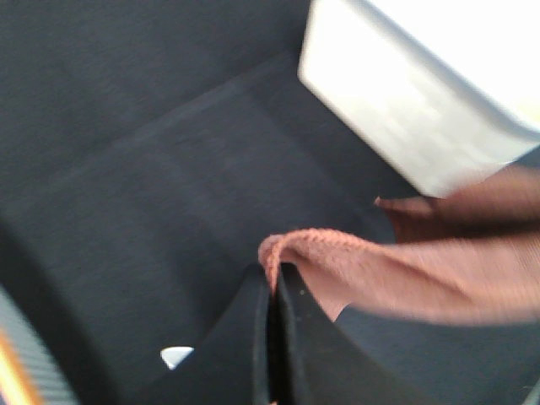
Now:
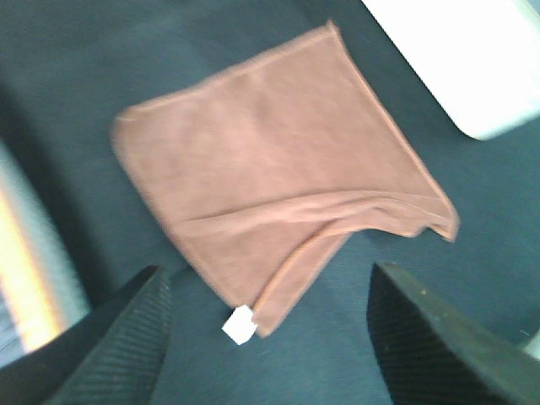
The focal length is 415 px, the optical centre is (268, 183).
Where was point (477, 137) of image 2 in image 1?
[442, 200]
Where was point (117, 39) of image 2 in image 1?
[86, 160]
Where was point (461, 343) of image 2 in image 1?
on the gripper
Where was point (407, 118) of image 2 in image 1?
[373, 191]
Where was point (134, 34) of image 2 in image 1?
[102, 152]
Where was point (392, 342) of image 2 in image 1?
on the gripper
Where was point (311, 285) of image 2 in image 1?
hidden
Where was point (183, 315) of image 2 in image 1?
out of view
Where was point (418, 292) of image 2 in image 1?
on the gripper
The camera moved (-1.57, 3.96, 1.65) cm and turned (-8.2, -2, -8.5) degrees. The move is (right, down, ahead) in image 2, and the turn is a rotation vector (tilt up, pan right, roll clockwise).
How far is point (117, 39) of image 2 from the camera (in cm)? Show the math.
In image 1: (86, 160)
Lens distortion: small
Corrected for the turn = (86, 160) rotated by (8.2, 2, 8.5) degrees = (109, 74)
Disparity in y = 74 - 39 = 35 px
Pixels from centre = 74 - 183 = -109 px
Depth = (focal length · move down - pixels from centre · move ahead) / disparity = (415 · 3.96 - (-109) · 1.65) / 35 = (1643.4 - (-179.85)) / 35 = 1823.25 / 35 = 52.1 cm
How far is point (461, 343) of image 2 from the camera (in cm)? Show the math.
In image 1: it moves with the camera, so can't triangulate
Depth by eye ≈ 7.7 cm
